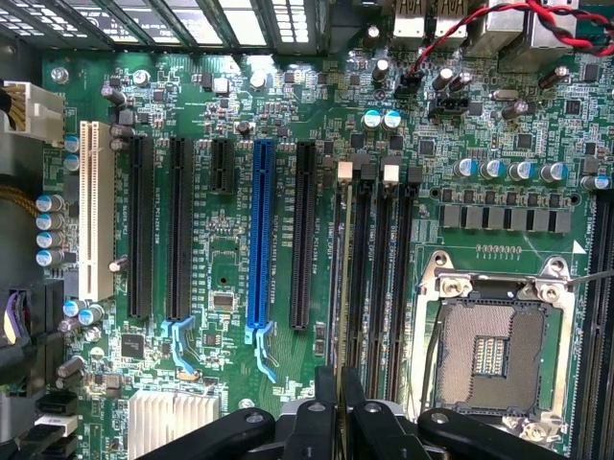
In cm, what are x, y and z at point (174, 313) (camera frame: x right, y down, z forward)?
(-6.7, 4.0, 19.0)

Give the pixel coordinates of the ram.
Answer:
[342, 278]

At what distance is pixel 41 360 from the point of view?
0.183 m

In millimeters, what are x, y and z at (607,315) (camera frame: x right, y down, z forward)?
(148, 40, 184)

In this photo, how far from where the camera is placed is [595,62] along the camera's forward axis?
0.176 m

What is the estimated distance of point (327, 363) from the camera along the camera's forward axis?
0.193m

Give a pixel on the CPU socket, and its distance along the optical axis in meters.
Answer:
[489, 355], 0.187 meters

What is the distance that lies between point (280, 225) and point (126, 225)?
3.14 inches

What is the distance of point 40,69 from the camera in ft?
0.625

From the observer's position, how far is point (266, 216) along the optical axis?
18.2cm

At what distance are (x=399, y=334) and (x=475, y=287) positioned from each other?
4.4 centimetres

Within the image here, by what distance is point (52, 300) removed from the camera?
18.9 centimetres

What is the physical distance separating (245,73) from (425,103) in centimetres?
9.0

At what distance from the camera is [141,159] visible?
0.182m

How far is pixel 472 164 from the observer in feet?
0.576

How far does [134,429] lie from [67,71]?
0.186m
